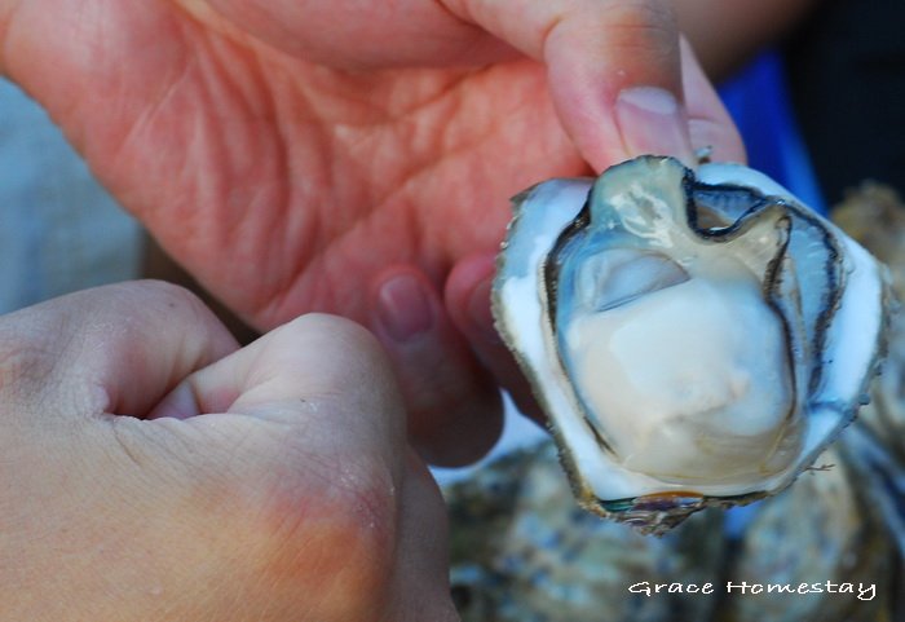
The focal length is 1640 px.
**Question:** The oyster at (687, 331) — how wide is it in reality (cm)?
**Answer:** 5.9 centimetres.

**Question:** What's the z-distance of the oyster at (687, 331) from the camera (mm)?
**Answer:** 256 millimetres.

